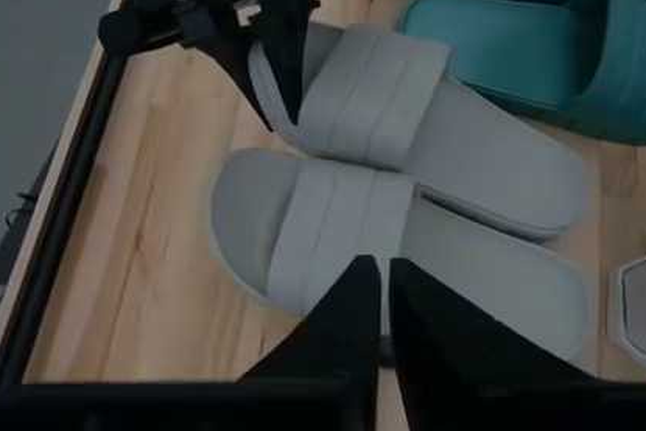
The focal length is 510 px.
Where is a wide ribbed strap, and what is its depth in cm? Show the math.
Location: (369, 95)
Opposite edges: (313, 82), (426, 111)
Span in pixels = sqrt((426 - 313)^2 + (111 - 82)^2) = 117 px
Actual span ≈ 7.6 cm
Depth = focal length * actual span / span in pixels = 510 * 7.6 / 117 = 33.1 cm
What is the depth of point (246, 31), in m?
0.315
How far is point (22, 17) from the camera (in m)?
1.524
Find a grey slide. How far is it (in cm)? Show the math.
Location: (304, 212)
Opposite edges: (210, 221), (586, 284)
Span in pixels = sqrt((586 - 210)^2 + (284 - 221)^2) = 381 px
Actual span ≈ 24.5 cm
Depth = focal length * actual span / span in pixels = 510 * 24.5 / 381 = 32.8 cm
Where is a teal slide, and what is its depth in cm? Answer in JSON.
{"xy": [590, 64], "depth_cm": 36.7}
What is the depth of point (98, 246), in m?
0.487
